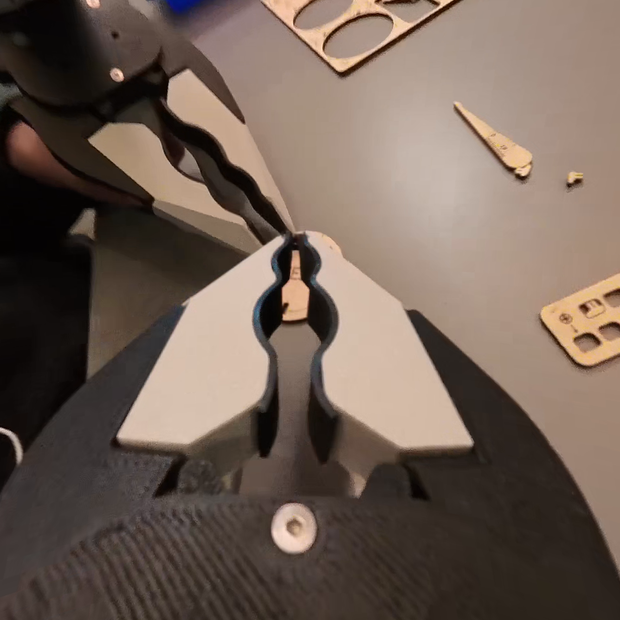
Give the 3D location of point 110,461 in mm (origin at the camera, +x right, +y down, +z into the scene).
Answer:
(-33, 24, 63)

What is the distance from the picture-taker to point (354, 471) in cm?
7.9

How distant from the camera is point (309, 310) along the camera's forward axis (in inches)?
4.37

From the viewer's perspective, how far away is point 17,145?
0.20 metres

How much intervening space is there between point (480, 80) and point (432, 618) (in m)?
0.25

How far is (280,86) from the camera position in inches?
10.65

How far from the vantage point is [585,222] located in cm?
15.9

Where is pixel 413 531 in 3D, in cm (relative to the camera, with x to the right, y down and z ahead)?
(1.3, 2.9, 5.4)

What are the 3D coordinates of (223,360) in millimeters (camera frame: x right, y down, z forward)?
(-19, 10, 81)

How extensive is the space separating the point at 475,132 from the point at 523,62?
54mm

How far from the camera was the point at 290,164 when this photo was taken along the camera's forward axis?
0.23 metres

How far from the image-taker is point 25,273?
0.842ft

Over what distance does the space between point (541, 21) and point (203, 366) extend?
0.894 ft

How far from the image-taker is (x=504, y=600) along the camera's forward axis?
49 millimetres

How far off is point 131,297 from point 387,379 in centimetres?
20.7

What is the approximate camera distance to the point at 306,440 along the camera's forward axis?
0.547 ft

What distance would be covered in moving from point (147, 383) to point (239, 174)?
0.14m
